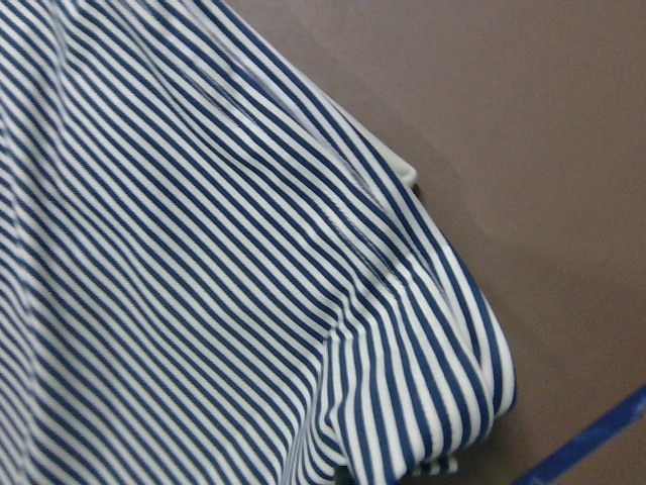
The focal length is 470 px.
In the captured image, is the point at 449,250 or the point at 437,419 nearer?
the point at 437,419

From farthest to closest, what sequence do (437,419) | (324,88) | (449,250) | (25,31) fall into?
(25,31) → (324,88) → (449,250) → (437,419)

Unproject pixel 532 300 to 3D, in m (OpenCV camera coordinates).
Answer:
(0.096, 0.028, 0.216)

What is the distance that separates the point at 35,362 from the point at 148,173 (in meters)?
0.120

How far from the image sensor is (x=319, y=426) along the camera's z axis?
0.195 meters

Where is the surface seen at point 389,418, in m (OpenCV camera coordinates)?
(0.024, 0.067, 0.176)

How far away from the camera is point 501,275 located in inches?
8.57

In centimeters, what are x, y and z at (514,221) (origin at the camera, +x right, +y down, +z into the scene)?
(8.8, -0.9, 21.6)

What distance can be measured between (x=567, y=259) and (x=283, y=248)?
0.434 feet

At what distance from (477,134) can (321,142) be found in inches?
2.87

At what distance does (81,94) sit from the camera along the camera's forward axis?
0.247 metres

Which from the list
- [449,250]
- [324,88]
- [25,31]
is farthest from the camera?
[25,31]

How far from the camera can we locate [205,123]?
0.755ft

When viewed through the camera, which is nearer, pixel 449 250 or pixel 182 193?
pixel 449 250

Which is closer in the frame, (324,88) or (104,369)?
(324,88)

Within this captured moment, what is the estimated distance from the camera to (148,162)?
24.1 cm

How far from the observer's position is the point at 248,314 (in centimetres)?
23.3

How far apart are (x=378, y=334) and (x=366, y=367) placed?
0.016 metres

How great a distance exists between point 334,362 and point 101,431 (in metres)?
0.139

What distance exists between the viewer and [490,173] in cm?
21.7

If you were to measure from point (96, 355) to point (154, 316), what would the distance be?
4.2 cm

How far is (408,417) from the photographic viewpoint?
0.174m

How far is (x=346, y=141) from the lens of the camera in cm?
21.5
